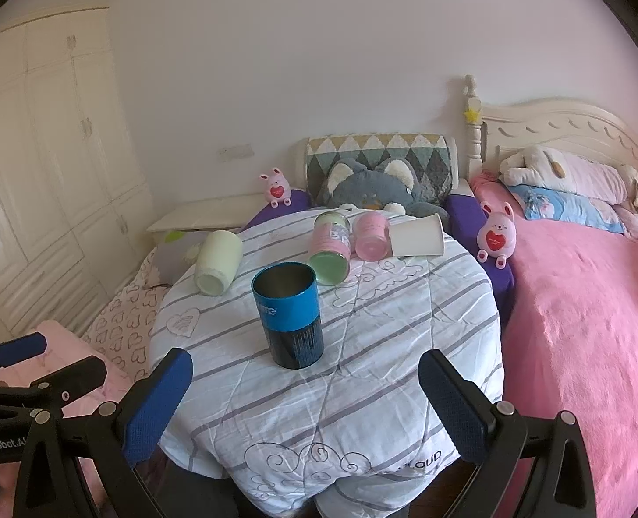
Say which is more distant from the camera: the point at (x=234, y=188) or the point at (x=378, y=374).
the point at (x=234, y=188)
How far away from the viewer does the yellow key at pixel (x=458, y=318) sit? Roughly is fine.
No yellow key in view, so I can't say.
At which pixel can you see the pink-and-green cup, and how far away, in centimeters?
(x=331, y=248), 40 cm
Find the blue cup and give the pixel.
(x=289, y=314)
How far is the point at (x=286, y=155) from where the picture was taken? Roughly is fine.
145 cm
